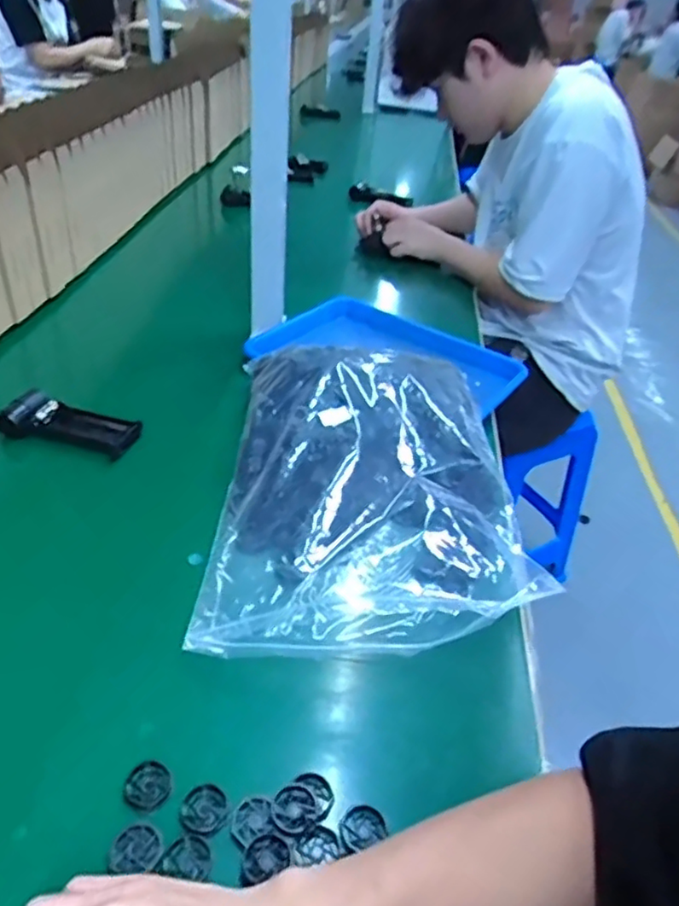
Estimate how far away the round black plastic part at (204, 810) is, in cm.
41.9
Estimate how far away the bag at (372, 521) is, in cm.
65.3
